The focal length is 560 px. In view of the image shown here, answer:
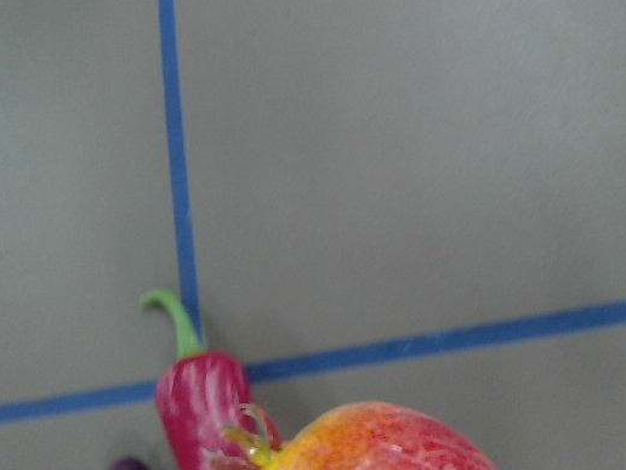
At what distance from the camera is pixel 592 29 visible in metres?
0.274

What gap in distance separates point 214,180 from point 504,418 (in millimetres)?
190

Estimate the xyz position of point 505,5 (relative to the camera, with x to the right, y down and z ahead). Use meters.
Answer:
(0.099, -0.118, 0.288)

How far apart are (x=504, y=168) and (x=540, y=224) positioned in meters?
0.032

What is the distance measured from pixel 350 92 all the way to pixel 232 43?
0.079 meters

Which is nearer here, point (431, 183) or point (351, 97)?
point (431, 183)

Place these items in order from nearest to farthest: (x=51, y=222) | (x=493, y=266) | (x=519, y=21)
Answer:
(x=493, y=266)
(x=519, y=21)
(x=51, y=222)

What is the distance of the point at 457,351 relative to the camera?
0.848 feet

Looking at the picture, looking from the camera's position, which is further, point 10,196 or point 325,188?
point 10,196

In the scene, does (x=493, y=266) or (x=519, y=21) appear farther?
(x=519, y=21)

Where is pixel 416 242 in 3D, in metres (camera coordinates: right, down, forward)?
(0.051, 0.004, 0.274)

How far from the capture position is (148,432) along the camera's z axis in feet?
0.948

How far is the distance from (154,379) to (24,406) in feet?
0.264

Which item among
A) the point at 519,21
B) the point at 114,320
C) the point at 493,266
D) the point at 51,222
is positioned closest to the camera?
the point at 493,266

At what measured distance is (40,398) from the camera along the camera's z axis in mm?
310

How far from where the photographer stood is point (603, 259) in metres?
0.251

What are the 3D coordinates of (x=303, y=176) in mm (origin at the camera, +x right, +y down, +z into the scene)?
(-5, -31, 297)

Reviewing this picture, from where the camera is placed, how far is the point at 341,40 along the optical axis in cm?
30.8

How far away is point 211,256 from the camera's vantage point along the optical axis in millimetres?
301

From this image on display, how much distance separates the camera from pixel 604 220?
0.834 feet

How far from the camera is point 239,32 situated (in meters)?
0.326

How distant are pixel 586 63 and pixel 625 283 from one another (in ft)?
0.356

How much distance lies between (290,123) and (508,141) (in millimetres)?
114
